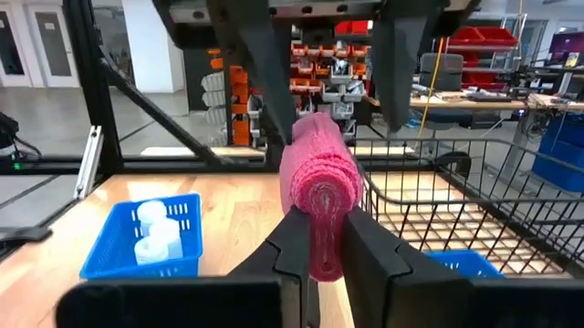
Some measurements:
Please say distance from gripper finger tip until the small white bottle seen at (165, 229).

about 28.8 cm

